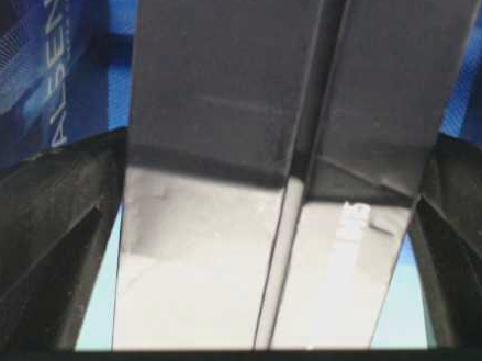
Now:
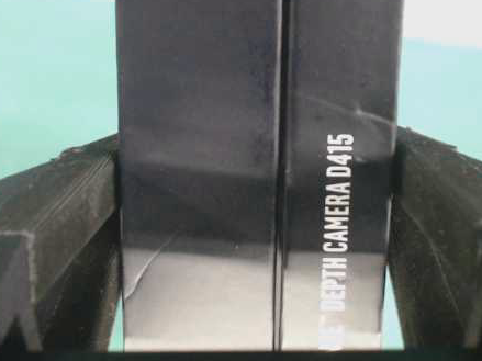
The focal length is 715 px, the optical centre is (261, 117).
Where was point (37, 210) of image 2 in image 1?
on the gripper
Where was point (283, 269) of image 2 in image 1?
out of view
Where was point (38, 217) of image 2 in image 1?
on the gripper
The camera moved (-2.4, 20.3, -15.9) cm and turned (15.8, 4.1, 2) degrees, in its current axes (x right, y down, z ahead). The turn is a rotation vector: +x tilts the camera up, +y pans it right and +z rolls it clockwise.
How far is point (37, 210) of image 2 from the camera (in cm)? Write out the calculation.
Same point in image 1: it moves with the camera, so can't triangulate
Depth ≈ 10.4 cm
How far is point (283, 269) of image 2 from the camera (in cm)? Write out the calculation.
Same point in image 1: out of view, so can't triangulate
Depth ≈ 13.0 cm
